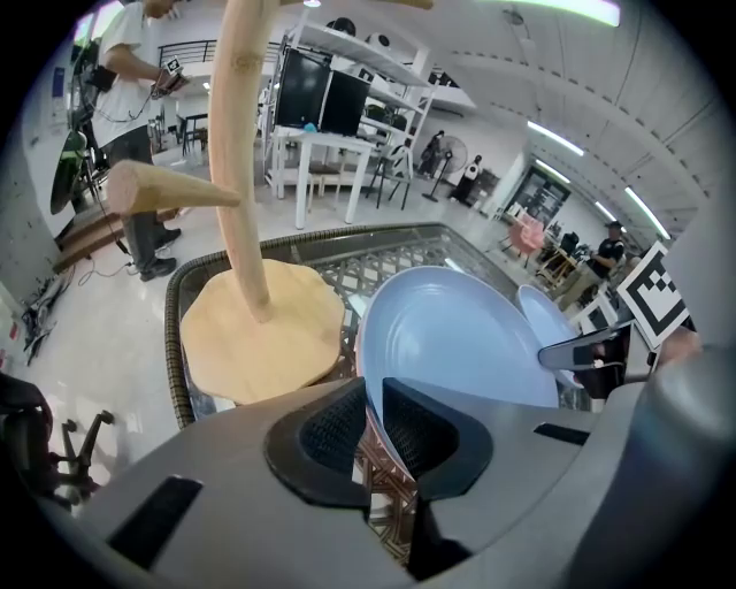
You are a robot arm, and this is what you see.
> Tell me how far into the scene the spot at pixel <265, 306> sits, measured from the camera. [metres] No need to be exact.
About 0.13 m
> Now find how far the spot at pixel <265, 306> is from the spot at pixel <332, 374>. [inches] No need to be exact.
About 3 in
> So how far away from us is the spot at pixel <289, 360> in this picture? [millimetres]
About 126 mm
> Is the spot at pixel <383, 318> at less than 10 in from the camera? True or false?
True
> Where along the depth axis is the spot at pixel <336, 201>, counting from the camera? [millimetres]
About 1773 mm
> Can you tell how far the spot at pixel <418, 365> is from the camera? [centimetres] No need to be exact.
About 14 cm
